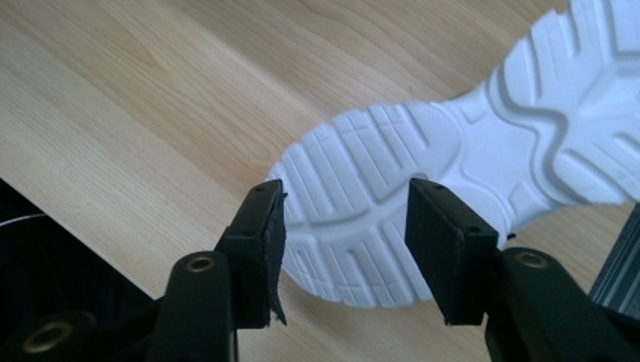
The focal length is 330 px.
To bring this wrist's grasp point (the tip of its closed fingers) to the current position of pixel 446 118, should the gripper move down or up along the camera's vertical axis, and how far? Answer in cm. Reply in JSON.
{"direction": "up", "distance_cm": 3.5}

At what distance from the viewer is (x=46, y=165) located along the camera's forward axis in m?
0.22

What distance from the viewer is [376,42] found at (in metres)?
0.25

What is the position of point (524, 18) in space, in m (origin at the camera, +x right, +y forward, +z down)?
(0.164, 0.260, -0.129)

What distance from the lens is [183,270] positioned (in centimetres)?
6.6

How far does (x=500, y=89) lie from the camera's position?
0.14 meters

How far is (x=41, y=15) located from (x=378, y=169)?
268mm

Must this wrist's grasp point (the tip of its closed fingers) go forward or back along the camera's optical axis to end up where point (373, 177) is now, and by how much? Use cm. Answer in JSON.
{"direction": "forward", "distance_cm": 4.5}

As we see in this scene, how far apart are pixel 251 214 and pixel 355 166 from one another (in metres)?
0.09

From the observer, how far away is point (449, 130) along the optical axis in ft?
0.49

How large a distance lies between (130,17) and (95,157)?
10.8cm

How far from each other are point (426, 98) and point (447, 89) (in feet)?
0.06

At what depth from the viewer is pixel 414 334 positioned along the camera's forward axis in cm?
21.0

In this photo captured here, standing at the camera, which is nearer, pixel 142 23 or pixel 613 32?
pixel 613 32

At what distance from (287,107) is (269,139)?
27 mm

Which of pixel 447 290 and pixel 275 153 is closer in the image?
pixel 447 290

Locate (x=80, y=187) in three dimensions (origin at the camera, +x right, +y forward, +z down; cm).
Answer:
(-15.7, 21.5, 0.5)

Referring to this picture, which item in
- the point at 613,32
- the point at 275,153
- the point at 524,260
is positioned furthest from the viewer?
the point at 275,153

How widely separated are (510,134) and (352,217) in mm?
81

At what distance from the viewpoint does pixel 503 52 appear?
9.97 inches

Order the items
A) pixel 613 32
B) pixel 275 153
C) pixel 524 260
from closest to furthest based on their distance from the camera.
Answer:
pixel 524 260 < pixel 613 32 < pixel 275 153

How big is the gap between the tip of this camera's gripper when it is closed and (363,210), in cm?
5.0

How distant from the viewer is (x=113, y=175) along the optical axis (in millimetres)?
217

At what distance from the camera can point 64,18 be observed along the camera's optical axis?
0.24 meters

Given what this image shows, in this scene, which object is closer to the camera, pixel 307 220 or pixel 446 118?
pixel 446 118

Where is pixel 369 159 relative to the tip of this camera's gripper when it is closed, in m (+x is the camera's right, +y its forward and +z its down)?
(0.015, 0.045, -0.017)

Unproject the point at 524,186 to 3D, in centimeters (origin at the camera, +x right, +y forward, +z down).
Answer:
(9.0, 14.3, 0.2)
